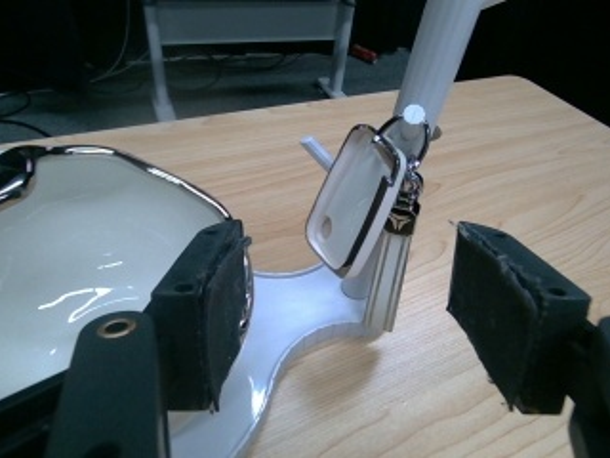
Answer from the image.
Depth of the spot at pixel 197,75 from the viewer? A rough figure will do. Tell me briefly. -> Maybe 6 ft.
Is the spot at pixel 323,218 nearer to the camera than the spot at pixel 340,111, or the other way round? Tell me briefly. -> The spot at pixel 323,218 is closest.
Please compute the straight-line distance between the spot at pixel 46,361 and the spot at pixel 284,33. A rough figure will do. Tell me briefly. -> That's roughly 6 ft.
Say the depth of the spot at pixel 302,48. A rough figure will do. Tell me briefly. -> Estimated at 7 ft.
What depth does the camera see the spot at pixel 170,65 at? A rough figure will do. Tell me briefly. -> I'd estimate 6 ft.
